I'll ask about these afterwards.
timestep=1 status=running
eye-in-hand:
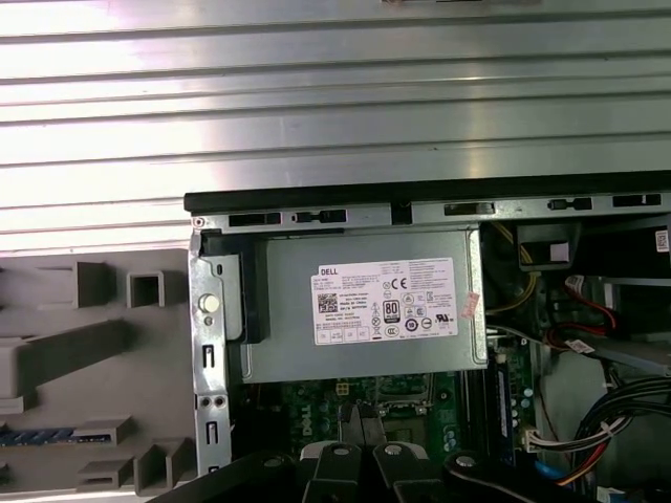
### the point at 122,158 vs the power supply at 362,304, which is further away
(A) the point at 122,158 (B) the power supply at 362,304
A

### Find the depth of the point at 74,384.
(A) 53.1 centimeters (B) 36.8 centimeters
B

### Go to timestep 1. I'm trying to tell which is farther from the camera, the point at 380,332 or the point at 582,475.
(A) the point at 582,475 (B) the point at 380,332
A

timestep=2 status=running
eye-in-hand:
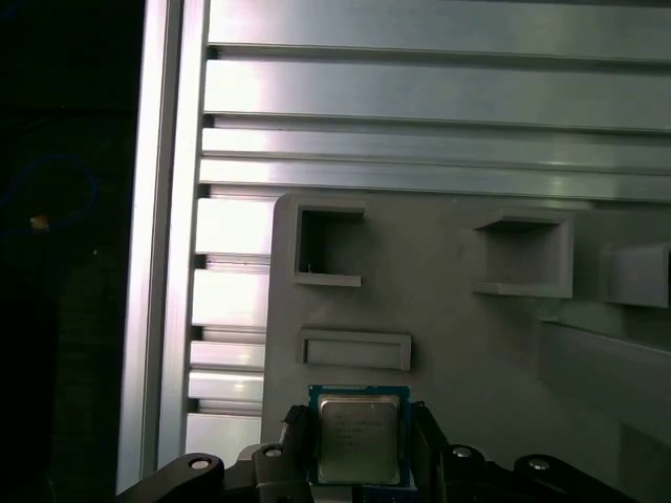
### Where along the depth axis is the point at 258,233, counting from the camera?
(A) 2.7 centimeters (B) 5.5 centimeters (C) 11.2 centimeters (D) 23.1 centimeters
D

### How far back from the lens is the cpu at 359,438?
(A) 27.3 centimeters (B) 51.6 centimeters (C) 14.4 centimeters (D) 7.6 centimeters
C

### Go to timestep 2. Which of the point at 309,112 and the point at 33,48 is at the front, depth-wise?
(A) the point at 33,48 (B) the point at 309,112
B

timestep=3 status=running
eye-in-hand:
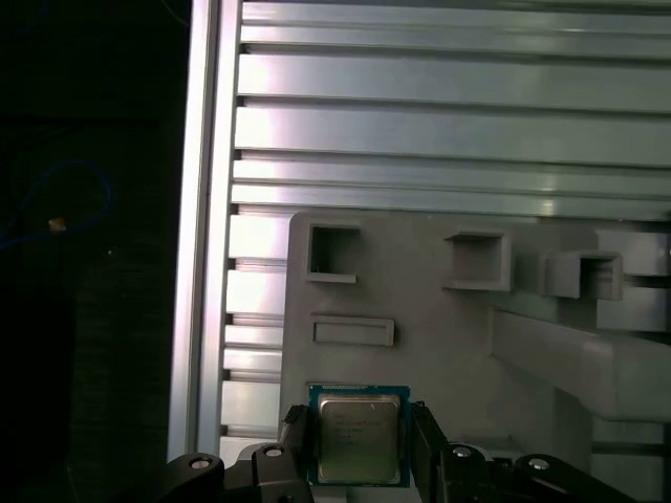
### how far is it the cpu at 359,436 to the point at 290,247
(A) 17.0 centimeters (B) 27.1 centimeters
A

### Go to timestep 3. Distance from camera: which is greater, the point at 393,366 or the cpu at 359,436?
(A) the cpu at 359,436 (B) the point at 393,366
B

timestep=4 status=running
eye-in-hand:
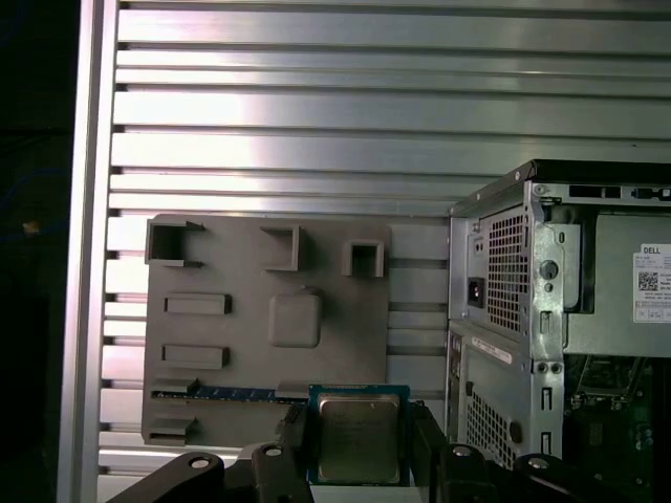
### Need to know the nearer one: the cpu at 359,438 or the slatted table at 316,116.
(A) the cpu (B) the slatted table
A

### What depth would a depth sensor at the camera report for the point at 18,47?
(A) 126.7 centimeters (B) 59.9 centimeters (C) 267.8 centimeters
A

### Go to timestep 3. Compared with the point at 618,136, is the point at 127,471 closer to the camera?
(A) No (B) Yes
A

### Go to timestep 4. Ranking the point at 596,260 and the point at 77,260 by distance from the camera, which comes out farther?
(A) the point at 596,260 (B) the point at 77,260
B

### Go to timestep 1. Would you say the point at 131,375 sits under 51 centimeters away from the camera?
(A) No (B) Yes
B

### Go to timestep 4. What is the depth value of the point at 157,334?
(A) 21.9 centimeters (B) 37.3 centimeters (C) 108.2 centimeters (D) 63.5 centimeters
B

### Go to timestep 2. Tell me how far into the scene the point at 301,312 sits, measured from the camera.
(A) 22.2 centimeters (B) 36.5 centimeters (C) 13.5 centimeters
A

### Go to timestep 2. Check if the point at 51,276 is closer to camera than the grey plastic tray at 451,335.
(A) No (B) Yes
A

